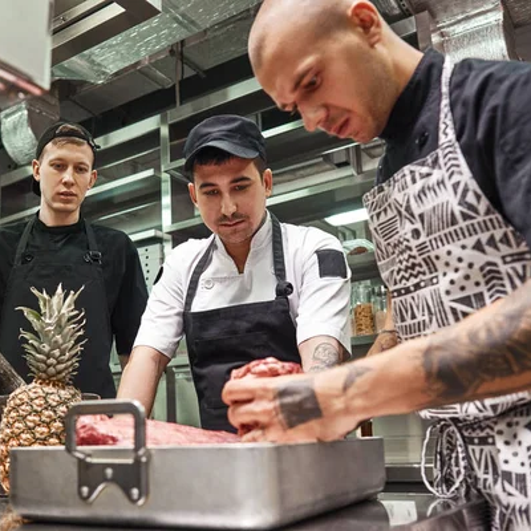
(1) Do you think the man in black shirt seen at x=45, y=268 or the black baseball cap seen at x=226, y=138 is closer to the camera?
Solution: black baseball cap
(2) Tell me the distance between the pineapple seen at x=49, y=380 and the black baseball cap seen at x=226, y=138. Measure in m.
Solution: 0.61
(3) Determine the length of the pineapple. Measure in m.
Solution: 0.36
